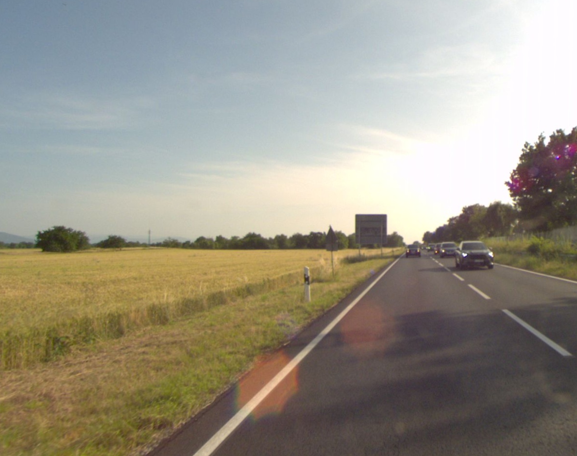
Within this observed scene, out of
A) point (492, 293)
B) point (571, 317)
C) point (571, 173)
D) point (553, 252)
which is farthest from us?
point (571, 173)

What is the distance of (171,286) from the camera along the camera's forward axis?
69.5 feet

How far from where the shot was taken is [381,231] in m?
48.2

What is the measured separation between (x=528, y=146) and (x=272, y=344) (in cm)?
7203

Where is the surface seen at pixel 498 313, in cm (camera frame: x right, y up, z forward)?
(473, -193, 905)

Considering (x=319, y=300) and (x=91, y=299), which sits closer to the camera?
(x=319, y=300)

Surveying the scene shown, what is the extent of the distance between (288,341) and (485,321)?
12.8 ft

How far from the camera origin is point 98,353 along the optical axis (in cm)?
1014

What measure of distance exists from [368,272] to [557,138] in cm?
5330

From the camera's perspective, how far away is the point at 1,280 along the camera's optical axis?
89.7 ft

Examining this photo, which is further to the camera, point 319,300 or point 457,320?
point 319,300

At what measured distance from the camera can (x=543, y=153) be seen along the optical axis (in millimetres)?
59363

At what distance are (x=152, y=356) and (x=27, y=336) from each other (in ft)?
8.99

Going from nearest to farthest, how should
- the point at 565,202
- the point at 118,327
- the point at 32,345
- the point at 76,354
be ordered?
the point at 32,345 < the point at 76,354 < the point at 118,327 < the point at 565,202

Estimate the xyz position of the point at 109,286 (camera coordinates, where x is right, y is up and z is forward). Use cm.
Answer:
(-745, -270, 2274)

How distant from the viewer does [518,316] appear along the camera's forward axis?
8.48 meters

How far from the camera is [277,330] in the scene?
8.75m

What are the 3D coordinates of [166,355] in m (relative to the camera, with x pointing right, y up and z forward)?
(-1.78, -2.05, 7.82)

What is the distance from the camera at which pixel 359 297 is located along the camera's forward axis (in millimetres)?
13725

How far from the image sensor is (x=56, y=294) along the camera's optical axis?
20.3 m

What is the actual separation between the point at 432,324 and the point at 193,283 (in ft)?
51.4

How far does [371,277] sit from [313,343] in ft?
49.9

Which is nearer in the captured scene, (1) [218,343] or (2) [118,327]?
(1) [218,343]
